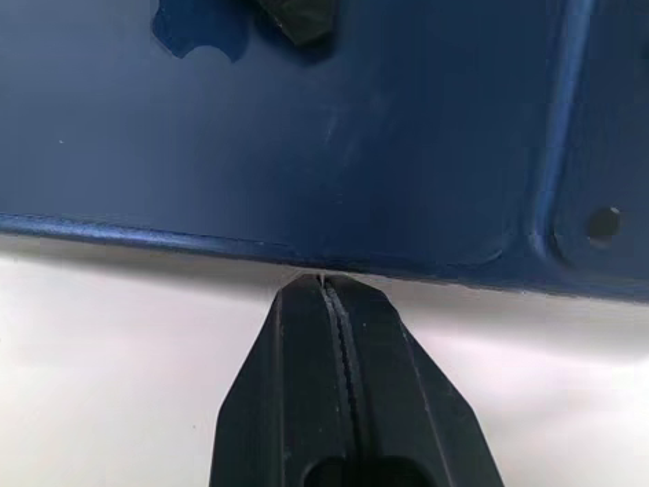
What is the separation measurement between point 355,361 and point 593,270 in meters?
0.054

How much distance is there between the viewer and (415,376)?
0.068 meters

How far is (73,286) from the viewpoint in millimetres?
99

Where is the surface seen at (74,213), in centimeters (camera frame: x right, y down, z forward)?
(-4.4, -0.5, 9.1)

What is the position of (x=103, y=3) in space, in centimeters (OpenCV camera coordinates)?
(-3.7, -4.1, 8.9)

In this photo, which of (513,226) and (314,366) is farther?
(513,226)

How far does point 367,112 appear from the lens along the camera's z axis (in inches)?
3.71

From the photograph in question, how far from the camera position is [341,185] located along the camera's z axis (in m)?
0.094

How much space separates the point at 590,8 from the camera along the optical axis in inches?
3.80

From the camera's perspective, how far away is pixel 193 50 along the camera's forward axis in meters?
0.090

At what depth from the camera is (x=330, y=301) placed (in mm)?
82

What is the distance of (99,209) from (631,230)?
0.307 feet

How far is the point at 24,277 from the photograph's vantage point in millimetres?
98

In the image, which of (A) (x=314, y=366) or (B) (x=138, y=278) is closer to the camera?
(A) (x=314, y=366)

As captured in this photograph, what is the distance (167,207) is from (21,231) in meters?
0.028

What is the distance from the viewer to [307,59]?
9.2cm

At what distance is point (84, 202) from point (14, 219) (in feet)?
0.046

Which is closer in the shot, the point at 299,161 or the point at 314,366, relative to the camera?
the point at 314,366

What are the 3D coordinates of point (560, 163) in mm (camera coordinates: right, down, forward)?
(41, -14, 99)

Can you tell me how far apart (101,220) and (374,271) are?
0.048 metres

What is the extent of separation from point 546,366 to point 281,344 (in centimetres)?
6.5
